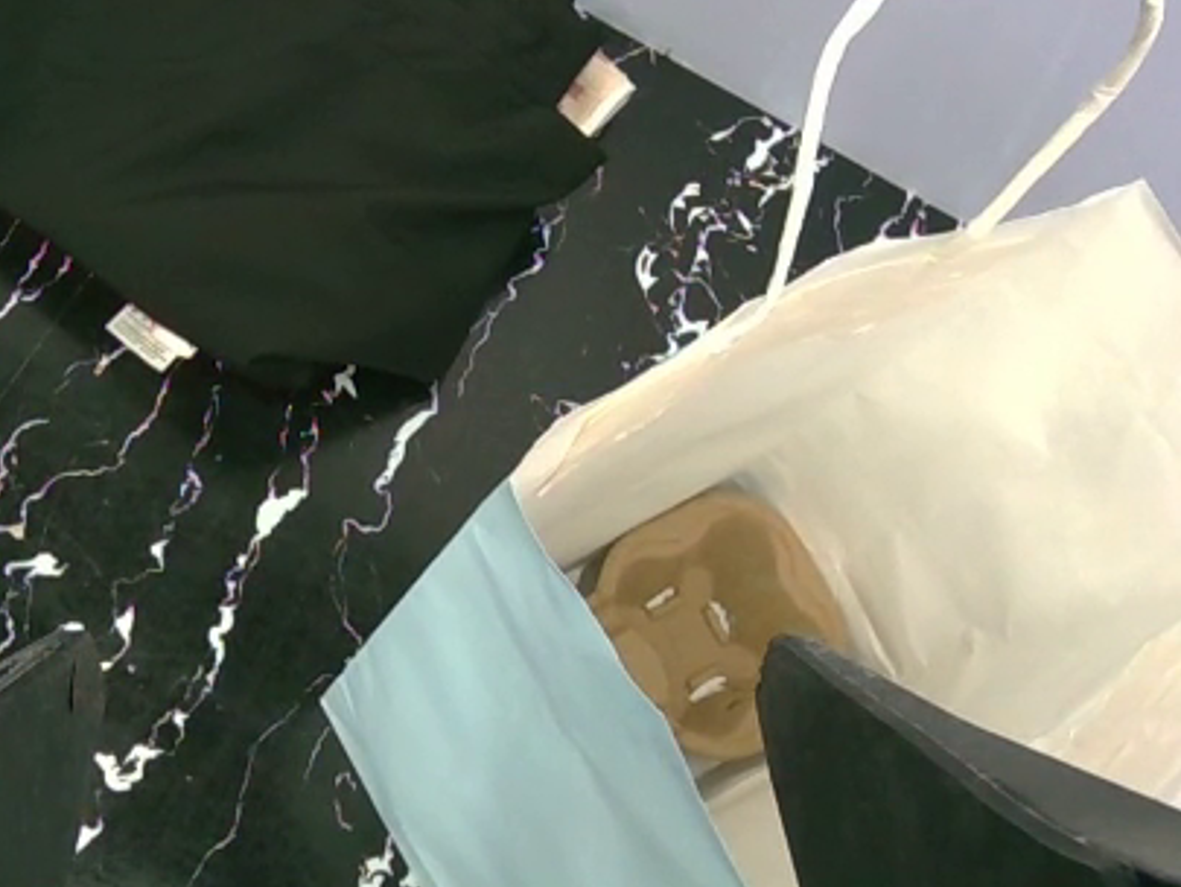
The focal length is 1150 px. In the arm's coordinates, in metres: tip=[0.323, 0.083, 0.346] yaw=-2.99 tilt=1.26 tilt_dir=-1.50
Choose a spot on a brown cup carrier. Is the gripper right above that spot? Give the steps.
Brown cup carrier: at (698, 587)
Going straight down, the gripper lands at: (245, 866)
Gap right in the picture: about 0.200 m
Gap up in the picture: about 0.124 m
Picture right, in the arm's axes = (cos(yaw), sin(yaw)) = (cos(-2.99), sin(-2.99)) = (-0.989, -0.151)
Picture up, in the arm's axes = (-sin(yaw), cos(yaw)) = (0.151, -0.989)
Move = gap right * picture right + gap up * picture up = 0.200 * (-0.989, -0.151) + 0.124 * (0.151, -0.989) = (-0.179, -0.153) m
Goal = tip + move = (0.323, 0.083) + (-0.179, -0.153) = (0.144, -0.070) m
Distance to move = sqrt((-0.179)^2 + (-0.153)^2) = 0.235 m
Lined up (within 0.02 m)? 0.235 >= 0.02, so no
